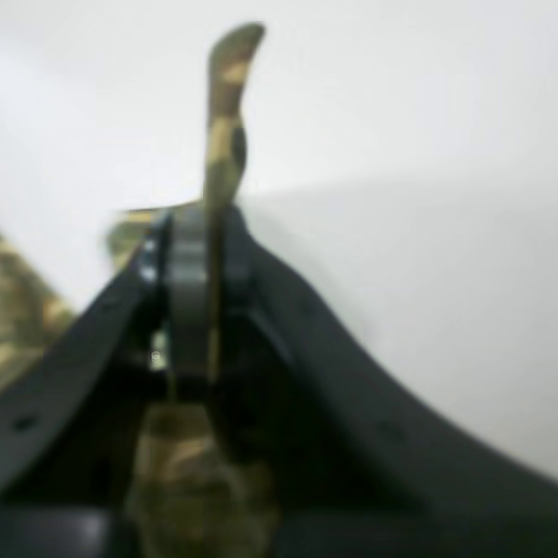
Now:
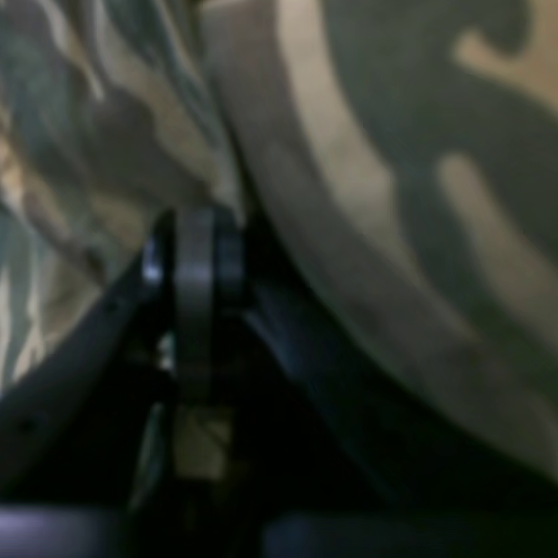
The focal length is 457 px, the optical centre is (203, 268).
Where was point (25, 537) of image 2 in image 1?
on the gripper
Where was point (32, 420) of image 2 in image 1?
on the gripper
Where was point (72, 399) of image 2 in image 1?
on the gripper
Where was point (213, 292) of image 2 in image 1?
moved
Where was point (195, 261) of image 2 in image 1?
moved
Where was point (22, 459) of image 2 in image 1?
on the gripper
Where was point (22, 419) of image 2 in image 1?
on the gripper
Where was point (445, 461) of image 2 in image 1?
on the gripper
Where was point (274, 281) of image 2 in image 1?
on the gripper
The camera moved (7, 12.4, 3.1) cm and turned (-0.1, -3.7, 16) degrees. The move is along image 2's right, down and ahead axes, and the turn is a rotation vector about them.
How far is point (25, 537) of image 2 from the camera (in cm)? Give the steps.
Same point in image 1: it moves with the camera, so can't triangulate
Depth ≈ 3.8 cm
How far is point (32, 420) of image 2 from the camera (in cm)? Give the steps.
Same point in image 1: it moves with the camera, so can't triangulate
Depth ≈ 6.0 cm
